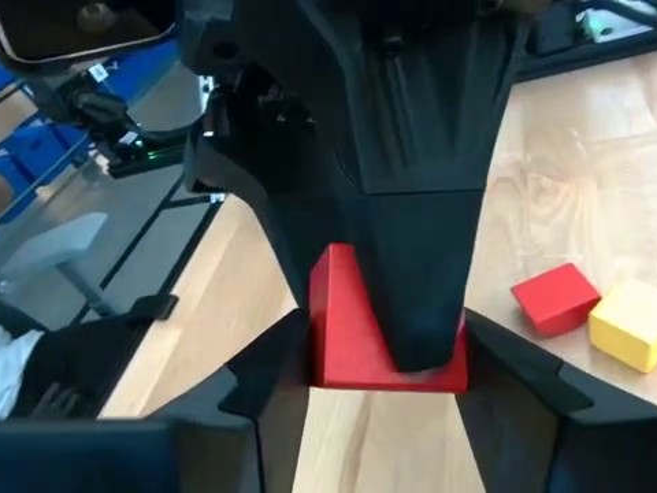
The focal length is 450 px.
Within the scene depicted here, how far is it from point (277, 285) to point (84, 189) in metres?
3.417

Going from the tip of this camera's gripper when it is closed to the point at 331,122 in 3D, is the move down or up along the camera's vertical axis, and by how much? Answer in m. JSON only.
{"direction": "up", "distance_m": 0.043}

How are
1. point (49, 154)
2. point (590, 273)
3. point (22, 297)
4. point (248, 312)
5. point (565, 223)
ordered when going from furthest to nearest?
point (49, 154) → point (22, 297) → point (248, 312) → point (565, 223) → point (590, 273)

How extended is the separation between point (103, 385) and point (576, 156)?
43.4cm

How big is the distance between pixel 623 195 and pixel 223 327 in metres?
0.316

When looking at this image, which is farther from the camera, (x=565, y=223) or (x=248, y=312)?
(x=248, y=312)

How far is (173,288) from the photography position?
0.438 m

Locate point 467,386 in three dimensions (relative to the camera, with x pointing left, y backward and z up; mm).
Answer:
(-28, -89, -29)

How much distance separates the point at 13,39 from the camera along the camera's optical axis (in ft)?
0.343

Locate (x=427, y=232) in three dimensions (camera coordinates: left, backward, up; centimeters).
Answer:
(-1.9, -8.6, 0.3)

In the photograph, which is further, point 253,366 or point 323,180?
point 323,180

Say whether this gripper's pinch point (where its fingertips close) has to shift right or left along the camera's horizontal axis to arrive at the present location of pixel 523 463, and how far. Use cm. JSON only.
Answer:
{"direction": "right", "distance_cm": 1.8}

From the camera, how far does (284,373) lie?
0.073m

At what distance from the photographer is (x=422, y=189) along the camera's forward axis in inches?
3.36

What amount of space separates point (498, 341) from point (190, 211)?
8.064 feet

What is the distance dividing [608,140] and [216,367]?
13.91 inches

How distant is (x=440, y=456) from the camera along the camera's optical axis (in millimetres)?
231

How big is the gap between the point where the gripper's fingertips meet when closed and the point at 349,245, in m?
0.024

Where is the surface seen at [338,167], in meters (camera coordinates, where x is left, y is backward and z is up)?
(-0.002, -0.086, 0.015)

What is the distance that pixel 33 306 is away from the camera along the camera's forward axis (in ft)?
7.527

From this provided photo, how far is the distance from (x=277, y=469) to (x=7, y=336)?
2.716ft

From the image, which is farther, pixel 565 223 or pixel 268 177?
pixel 565 223

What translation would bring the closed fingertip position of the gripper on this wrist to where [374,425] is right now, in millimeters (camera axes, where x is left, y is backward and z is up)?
(-15, -149, -85)

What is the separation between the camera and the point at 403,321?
0.282ft

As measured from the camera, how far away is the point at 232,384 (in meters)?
0.067

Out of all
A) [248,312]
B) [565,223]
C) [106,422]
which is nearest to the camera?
[106,422]

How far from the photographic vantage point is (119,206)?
280.2 centimetres
